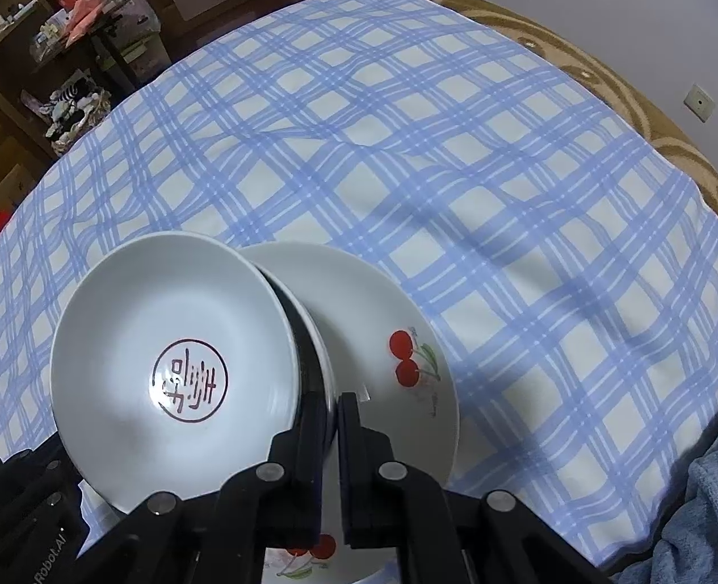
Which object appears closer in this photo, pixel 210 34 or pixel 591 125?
pixel 591 125

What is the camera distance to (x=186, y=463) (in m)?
0.136

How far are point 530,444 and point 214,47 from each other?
0.503 m

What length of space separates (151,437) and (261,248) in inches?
4.70

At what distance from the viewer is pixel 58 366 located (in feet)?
0.386

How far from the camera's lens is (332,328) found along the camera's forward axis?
18.0 cm

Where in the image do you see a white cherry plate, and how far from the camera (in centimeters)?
(386,368), 17.0 centimeters

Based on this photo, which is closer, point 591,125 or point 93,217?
point 591,125

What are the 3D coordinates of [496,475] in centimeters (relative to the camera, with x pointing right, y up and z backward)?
(7.6, -9.6, -15.8)

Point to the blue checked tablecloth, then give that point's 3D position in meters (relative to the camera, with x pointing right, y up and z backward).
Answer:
(499, 163), at (0.099, 0.090, -0.220)

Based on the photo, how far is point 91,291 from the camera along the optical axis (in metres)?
0.126

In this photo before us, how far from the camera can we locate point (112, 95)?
0.993 metres

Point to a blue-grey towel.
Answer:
(715, 504)

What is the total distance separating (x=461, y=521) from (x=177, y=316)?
0.141 meters

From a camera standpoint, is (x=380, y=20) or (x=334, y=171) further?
(x=380, y=20)

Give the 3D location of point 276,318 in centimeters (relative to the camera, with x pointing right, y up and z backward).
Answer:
(-3.2, -1.0, -13.2)

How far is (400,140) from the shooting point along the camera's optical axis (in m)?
0.237

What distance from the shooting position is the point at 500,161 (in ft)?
0.724

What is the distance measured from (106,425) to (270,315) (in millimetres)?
105

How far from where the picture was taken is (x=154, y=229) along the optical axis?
9.31 inches
